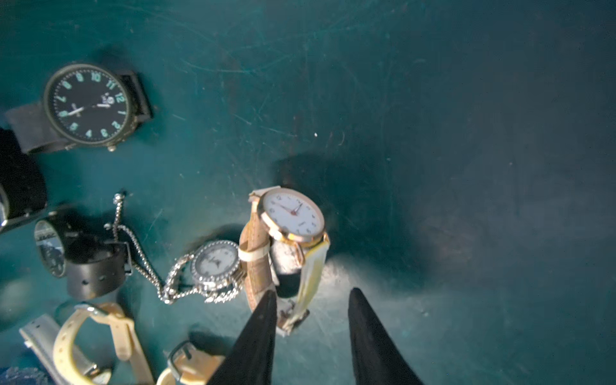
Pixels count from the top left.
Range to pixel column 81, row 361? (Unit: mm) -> 158 mm
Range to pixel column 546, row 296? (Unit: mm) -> 98 mm
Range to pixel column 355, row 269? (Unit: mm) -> 115 mm
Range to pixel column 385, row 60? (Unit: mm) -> 95 mm
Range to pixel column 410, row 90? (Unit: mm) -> 95 mm
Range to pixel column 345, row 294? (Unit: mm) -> 119 mm
